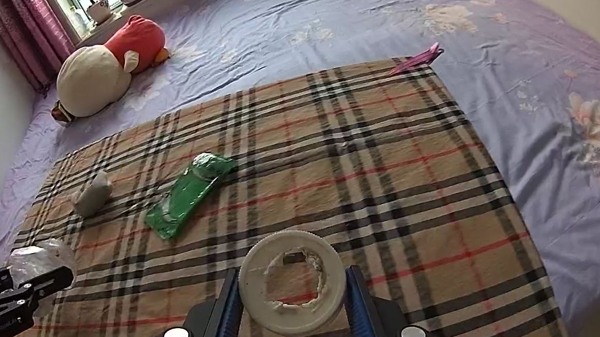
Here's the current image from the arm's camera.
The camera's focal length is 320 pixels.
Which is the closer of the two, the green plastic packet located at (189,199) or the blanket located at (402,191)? The blanket is closer to the camera.
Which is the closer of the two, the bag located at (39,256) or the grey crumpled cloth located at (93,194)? The bag is closer to the camera.
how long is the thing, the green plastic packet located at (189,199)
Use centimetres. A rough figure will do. Roughly 9 centimetres at its longest.
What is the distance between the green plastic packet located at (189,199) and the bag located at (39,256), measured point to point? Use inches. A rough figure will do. ~6 inches
